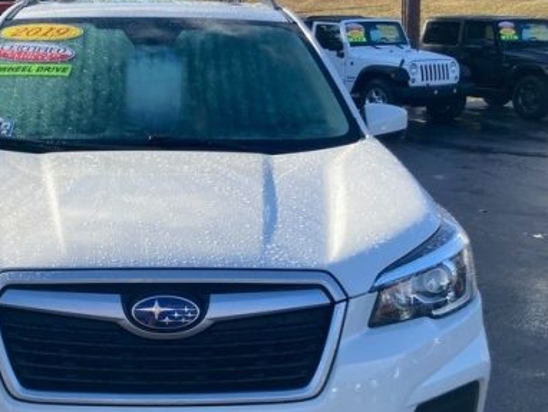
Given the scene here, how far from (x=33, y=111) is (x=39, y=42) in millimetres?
558

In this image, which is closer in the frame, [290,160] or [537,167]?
[290,160]

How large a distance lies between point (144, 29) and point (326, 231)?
1.91 meters

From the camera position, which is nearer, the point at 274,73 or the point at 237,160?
the point at 237,160

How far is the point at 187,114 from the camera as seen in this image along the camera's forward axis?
160 inches

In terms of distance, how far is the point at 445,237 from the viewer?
3.30 metres

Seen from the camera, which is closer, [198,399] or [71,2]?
[198,399]

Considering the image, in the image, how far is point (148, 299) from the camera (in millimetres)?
2751

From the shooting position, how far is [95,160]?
3.61 m

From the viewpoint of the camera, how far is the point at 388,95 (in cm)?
1723

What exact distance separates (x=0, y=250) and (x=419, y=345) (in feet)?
4.15

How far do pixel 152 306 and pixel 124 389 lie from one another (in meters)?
0.25

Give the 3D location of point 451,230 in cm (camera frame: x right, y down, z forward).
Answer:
(59, 8, 339)

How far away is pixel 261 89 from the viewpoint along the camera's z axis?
431 centimetres

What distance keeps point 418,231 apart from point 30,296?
1.25 metres

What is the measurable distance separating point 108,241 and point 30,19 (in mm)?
2193

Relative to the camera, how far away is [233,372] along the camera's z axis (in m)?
2.79

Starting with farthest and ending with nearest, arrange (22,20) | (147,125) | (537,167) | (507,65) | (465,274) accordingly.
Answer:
(507,65) > (537,167) > (22,20) > (147,125) > (465,274)

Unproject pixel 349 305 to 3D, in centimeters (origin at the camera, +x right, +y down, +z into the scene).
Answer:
(22, 29, 287)

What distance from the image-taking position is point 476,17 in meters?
19.3

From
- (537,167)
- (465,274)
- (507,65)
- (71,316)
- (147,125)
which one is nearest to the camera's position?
(71,316)

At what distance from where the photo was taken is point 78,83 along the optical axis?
13.7 ft

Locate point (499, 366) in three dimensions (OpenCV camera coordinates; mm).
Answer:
(1180, 846, 5298)
